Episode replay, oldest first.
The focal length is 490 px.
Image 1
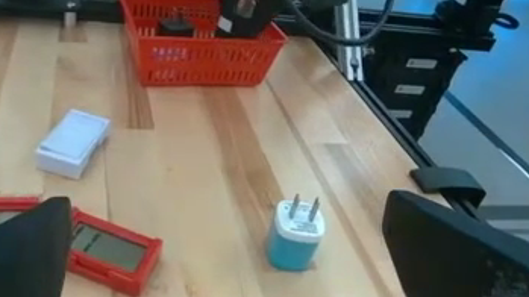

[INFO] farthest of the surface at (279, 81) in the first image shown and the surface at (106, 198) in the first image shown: surface at (279, 81) in the first image shown
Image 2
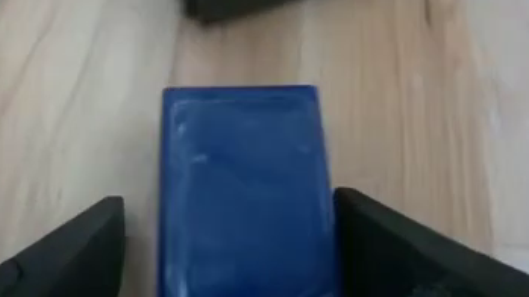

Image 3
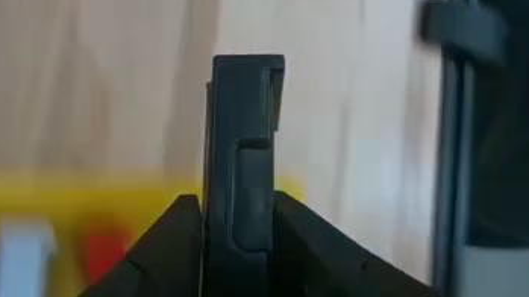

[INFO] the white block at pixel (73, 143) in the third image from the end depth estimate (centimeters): 34.7
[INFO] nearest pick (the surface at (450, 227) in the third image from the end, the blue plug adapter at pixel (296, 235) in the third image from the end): surface at (450, 227) in the third image from the end
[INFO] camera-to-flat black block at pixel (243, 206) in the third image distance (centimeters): 9.0
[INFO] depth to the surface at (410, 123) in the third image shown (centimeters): 25.7
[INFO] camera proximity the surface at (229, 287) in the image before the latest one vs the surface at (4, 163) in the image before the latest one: surface at (229, 287) in the image before the latest one
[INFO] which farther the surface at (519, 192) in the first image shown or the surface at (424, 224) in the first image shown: surface at (519, 192) in the first image shown
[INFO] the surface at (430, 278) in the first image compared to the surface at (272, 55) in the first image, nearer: surface at (430, 278) in the first image
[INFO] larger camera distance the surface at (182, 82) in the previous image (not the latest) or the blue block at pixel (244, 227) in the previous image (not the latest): surface at (182, 82) in the previous image (not the latest)
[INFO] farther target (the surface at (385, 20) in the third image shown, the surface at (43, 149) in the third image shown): surface at (385, 20) in the third image shown
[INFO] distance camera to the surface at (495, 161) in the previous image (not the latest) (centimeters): 11.2
